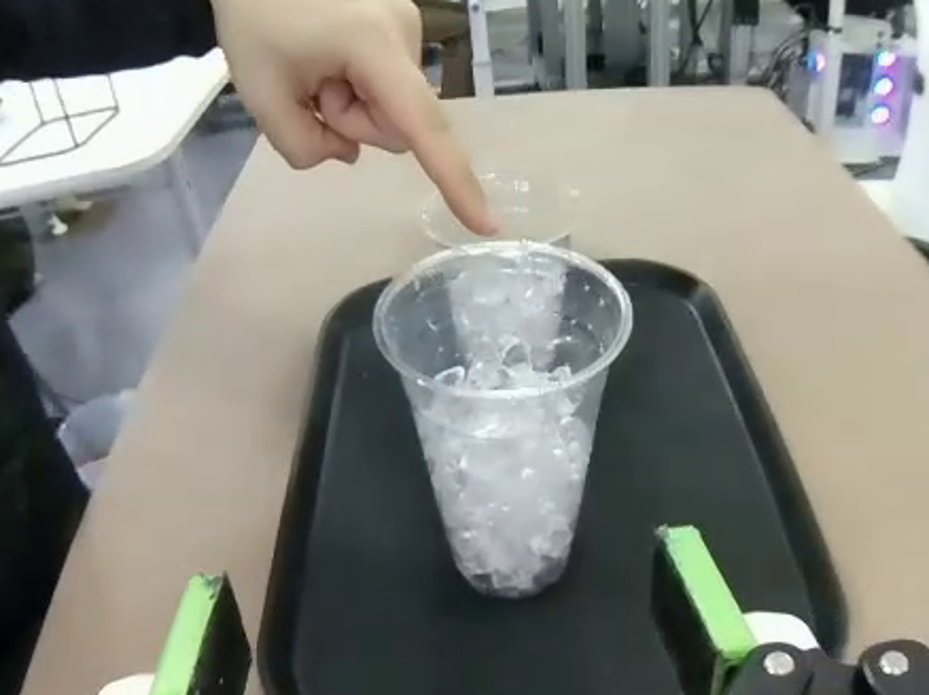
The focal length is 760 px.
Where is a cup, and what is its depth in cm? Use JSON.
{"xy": [503, 335], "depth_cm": 31.7}
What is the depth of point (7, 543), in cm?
41.2
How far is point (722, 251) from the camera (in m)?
0.56
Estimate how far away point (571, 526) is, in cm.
32.8
